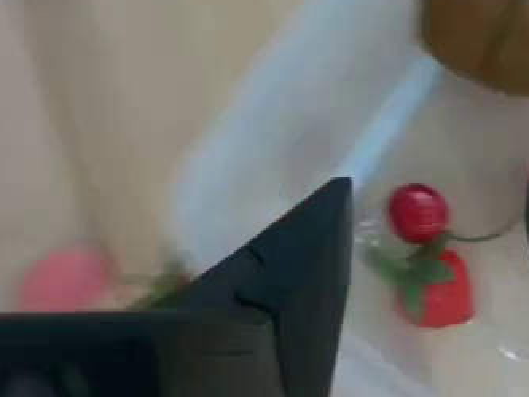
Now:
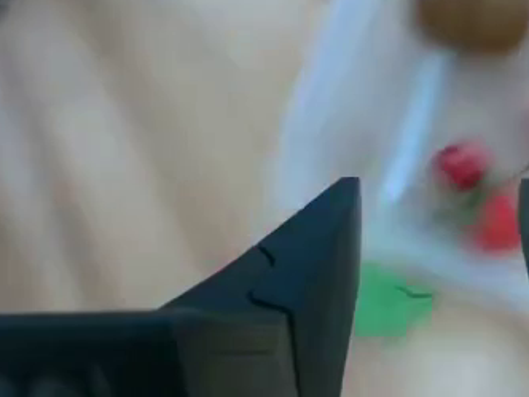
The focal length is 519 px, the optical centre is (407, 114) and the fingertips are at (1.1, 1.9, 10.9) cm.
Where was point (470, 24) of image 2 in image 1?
[494, 49]
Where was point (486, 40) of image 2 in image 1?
[505, 75]
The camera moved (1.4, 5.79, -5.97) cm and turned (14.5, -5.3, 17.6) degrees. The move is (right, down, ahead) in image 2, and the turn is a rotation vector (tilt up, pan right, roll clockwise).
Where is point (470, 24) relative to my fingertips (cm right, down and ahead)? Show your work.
Match in image 1: (494, 49)
Lens distortion: small
With the camera's turn undone = (494, 49) rotated by (-14.5, 5.3, -17.6) degrees = (539, 148)
Shift in y = 148 − 24 = 124 px
Pixels from centre = 148 − 114 = 34 px
Depth = (focal length × move down − pixels from centre × move ahead) ÷ shift = (519 × 5.79 − 34 × (-5.97)) ÷ 124 = (3005.01 − (-202.98)) ÷ 124 = 3207.99 ÷ 124 = 25.9 cm
Right of the camera = (x − centre x) × depth ÷ focal length = (470 − 407) × 25.9 ÷ 519 = 3.1 cm
Down from the camera = (y − centre y) × depth ÷ focal length = (24 − 114) × 25.9 ÷ 519 = -4.5 cm
From the fingertips = (right, down, depth) − fingertips = (3.1, -4.5, 25.9) − (1.1, 1.9, 10.9) = (2.0, -6.4, 15.0) cm
Is that point where the fingertips would close? no
